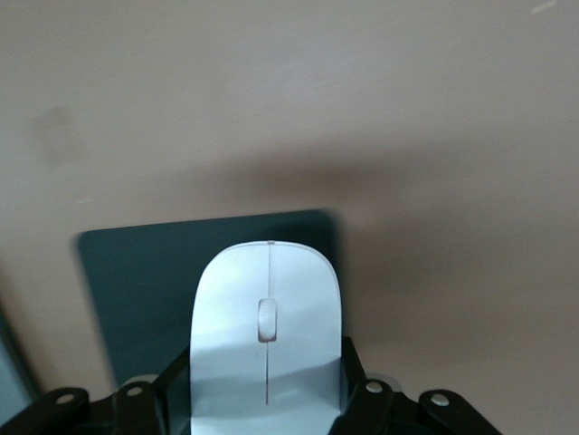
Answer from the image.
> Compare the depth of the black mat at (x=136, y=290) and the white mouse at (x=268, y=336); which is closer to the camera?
the white mouse
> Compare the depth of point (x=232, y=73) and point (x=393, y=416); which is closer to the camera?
point (x=393, y=416)
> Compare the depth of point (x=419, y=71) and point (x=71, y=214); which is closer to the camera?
point (x=419, y=71)
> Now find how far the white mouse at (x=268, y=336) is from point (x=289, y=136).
0.109 metres
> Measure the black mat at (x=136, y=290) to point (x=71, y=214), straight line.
0.061 metres
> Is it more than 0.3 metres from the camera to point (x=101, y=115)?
no
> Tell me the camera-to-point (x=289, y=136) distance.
0.195 metres
